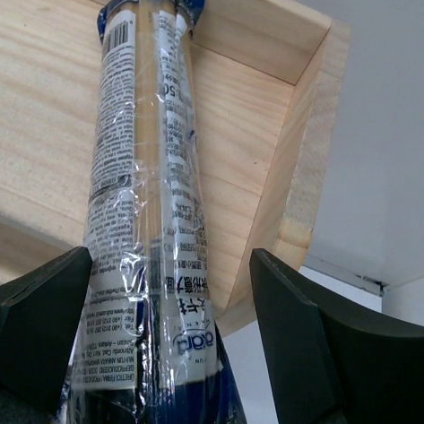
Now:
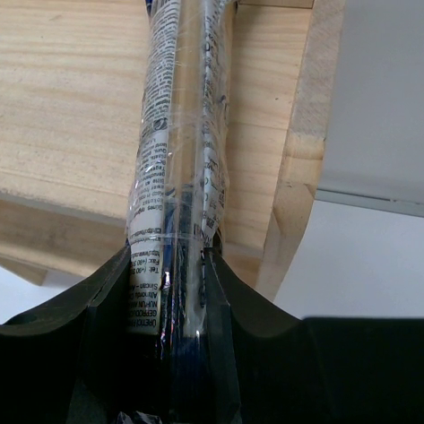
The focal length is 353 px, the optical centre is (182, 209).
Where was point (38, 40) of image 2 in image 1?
[21, 28]
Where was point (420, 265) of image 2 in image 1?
hidden
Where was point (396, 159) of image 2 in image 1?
[315, 220]
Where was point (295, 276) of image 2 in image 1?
hidden
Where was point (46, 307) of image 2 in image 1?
on the gripper
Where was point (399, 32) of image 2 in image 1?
[346, 118]
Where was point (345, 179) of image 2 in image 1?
hidden
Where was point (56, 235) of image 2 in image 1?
out of view
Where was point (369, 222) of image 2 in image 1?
hidden
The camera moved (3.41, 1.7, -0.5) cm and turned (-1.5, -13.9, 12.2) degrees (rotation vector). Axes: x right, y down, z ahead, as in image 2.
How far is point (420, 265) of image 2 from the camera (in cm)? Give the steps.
Match in image 1: hidden, so can't triangulate
Depth: about 57.4 cm
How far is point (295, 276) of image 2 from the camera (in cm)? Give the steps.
Match in image 1: hidden, so can't triangulate
Depth: about 59.1 cm
